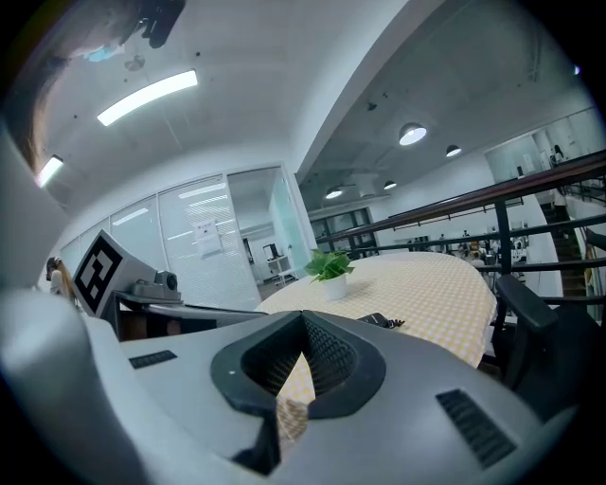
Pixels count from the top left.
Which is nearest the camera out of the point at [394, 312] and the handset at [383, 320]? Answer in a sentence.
In this photo, of the point at [394, 312] and the handset at [383, 320], the one closer to the camera is the handset at [383, 320].

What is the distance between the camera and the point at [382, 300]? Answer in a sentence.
The z-distance from the camera to the point at [382, 300] is 41.0 centimetres.

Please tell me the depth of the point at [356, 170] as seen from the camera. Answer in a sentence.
The point at [356, 170] is at a depth of 483.7 centimetres.

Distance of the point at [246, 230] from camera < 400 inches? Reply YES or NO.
YES

